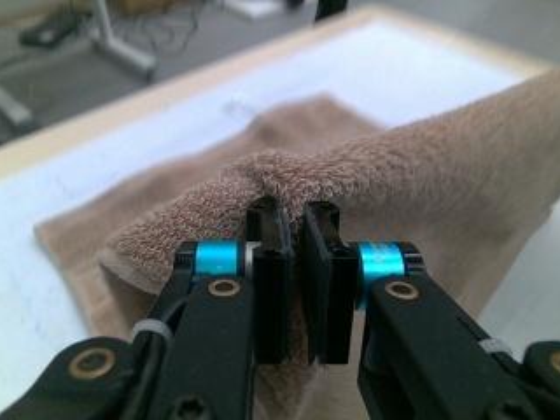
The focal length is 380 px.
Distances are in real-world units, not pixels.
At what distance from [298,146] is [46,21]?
2250 mm

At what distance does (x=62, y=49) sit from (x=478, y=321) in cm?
220.7

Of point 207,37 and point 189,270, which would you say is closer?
point 189,270

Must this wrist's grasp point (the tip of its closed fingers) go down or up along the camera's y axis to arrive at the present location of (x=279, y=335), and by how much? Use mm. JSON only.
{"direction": "down", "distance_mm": 20}

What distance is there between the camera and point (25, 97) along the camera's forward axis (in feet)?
5.09

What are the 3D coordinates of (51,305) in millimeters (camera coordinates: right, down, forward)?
(-160, 67, 254)

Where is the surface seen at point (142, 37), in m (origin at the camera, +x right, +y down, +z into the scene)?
(-0.739, -0.927, 1.985)

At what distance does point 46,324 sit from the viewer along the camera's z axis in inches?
9.61

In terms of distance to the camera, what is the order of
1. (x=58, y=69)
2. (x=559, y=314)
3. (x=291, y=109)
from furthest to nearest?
(x=58, y=69)
(x=291, y=109)
(x=559, y=314)

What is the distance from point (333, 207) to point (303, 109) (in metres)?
0.34

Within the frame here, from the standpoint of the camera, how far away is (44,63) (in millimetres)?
1747

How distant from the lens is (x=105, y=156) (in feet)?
1.19

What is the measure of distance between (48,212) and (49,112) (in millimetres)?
1453

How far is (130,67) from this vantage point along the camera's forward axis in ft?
5.75

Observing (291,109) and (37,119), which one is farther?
(37,119)

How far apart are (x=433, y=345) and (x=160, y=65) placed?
1961mm

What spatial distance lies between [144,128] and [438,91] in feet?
1.15

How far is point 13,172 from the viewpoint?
34.1cm

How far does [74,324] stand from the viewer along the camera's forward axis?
24.6 centimetres

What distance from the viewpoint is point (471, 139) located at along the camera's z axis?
0.15 m

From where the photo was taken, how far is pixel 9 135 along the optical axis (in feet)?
4.45

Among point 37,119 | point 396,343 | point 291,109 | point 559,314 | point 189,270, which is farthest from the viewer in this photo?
point 37,119

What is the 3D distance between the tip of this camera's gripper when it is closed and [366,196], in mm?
32

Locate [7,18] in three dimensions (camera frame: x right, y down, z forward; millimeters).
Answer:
(-1453, -1025, 1913)

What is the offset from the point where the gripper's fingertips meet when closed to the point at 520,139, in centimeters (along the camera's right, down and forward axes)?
(9.8, -3.7, 5.0)

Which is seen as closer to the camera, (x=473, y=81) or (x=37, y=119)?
(x=473, y=81)

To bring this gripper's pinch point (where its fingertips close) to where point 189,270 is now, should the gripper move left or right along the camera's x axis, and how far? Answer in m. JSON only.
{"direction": "left", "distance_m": 0.021}
